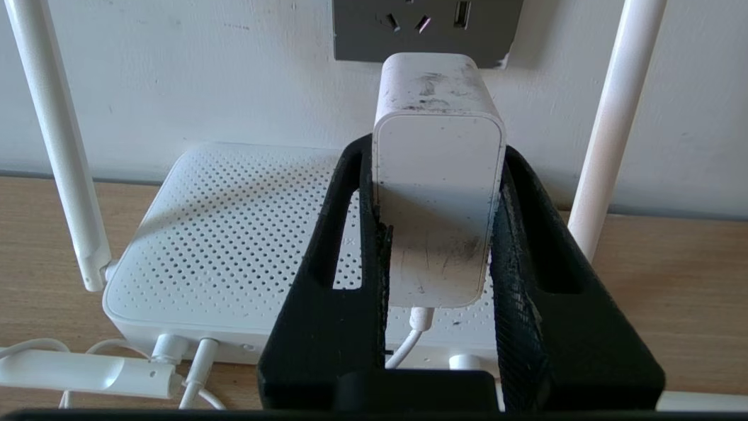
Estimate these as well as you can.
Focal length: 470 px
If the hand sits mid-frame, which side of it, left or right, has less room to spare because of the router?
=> left
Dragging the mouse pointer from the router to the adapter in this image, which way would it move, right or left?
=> right
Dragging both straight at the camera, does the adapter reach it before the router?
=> yes
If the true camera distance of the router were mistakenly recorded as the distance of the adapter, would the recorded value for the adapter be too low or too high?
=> too high
